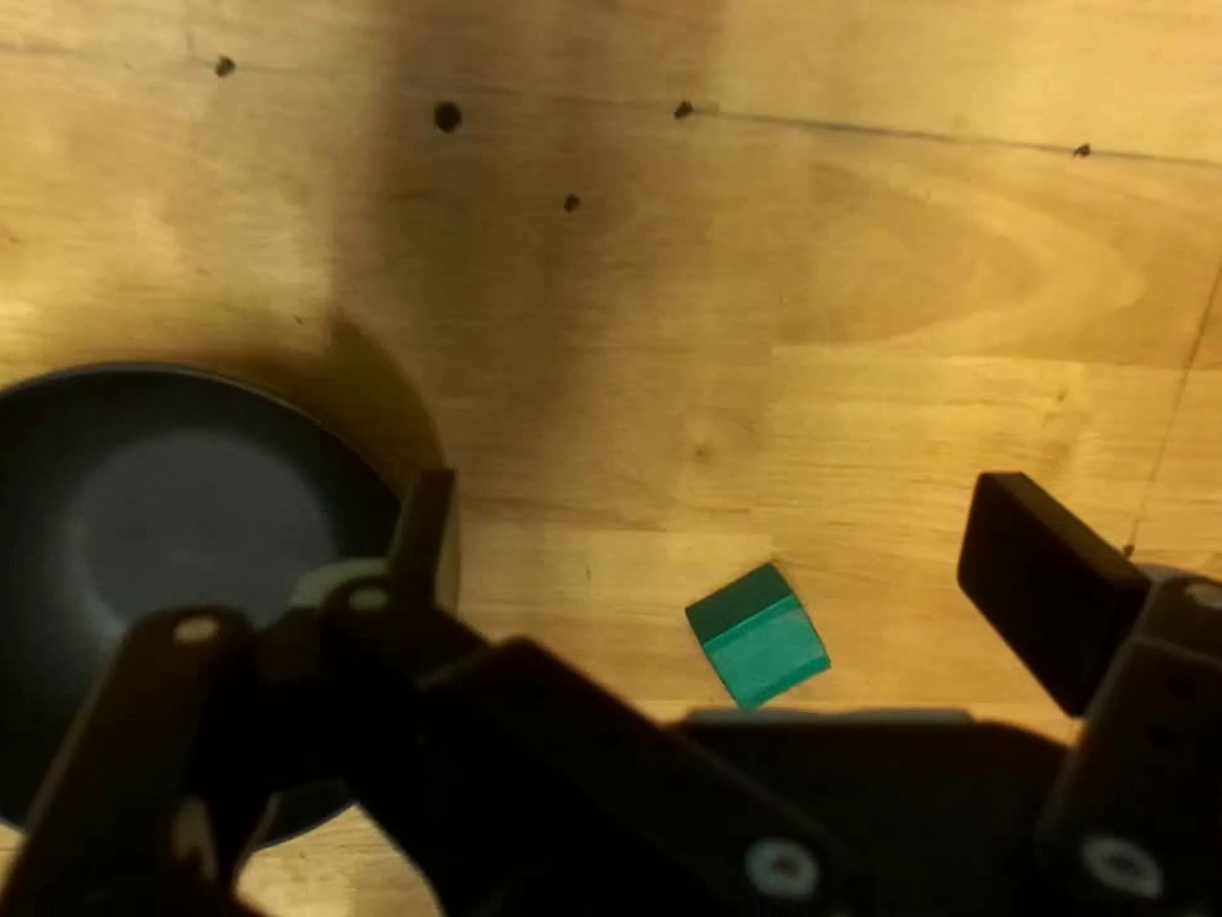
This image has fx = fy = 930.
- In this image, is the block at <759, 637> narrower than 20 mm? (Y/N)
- N
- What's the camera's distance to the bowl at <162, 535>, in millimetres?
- 331 mm
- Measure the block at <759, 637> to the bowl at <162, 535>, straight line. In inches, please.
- 8.8 in
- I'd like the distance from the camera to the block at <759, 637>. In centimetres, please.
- 35.6 cm
